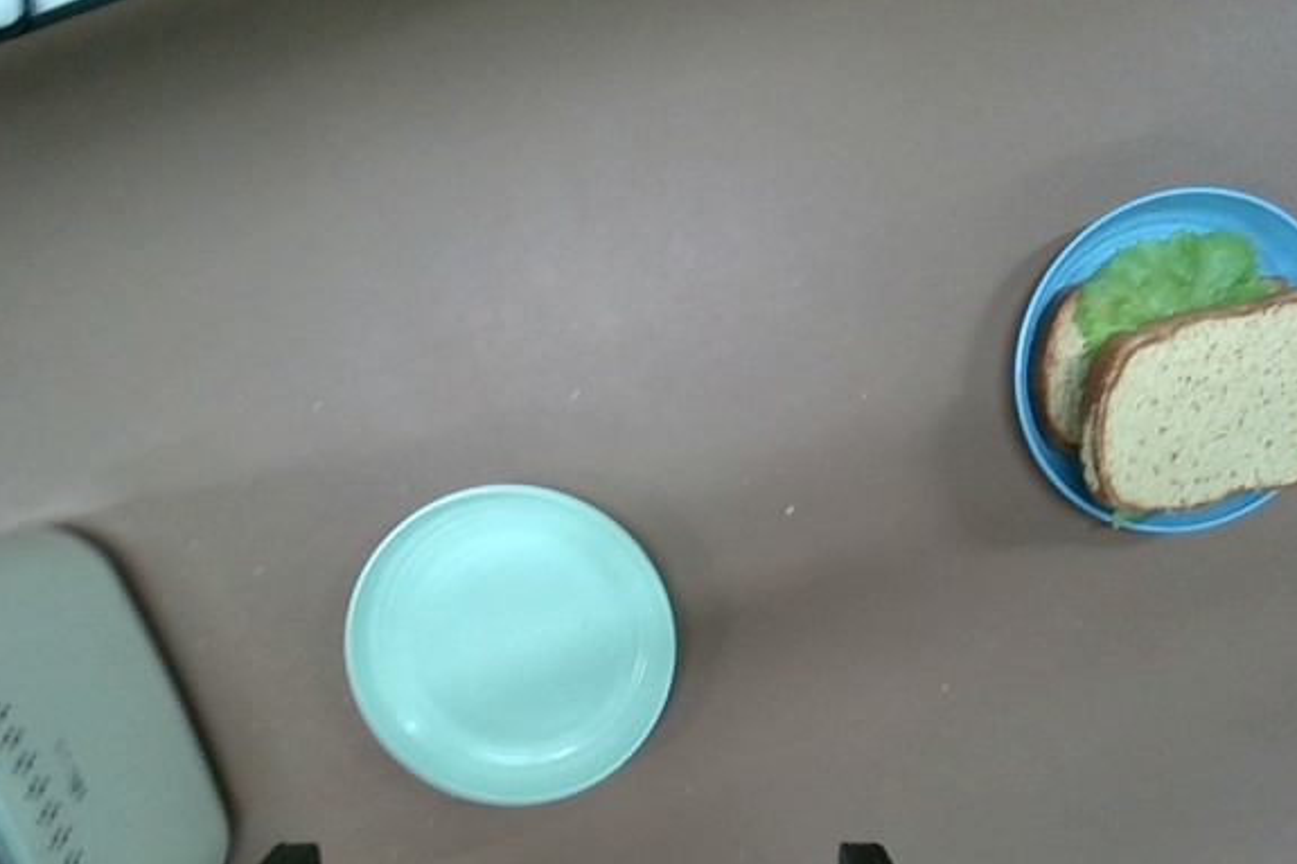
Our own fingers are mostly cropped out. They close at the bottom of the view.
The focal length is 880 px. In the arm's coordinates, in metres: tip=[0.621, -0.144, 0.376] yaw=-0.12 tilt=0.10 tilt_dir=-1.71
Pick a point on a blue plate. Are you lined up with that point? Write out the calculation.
Blue plate: pixel (508, 623)
Where the gripper would land: (622, 516)
Offset right in the image ≈ -0.073 m
Offset up in the image ≈ -0.065 m
Image right, in the arm's axes = (cos(yaw), sin(yaw)) = (cos(-0.12), sin(-0.12)) = (0.993, -0.120)
Image up, in the arm's axes = (-sin(yaw), cos(yaw)) = (0.120, 0.993)
Move = offset right × image right + offset up × image up = -0.073 × (0.993, -0.120) + (-0.065) × (0.120, 0.993) = (-0.080, -0.056) m
Goal = tip + move = (0.621, -0.144) + (-0.080, -0.056) = (0.541, -0.200) m
Distance to move = √((-0.080)² + (-0.056)²) = 0.098 m
Lined up (within 0.02 m)? 0.098 ≥ 0.02, so no
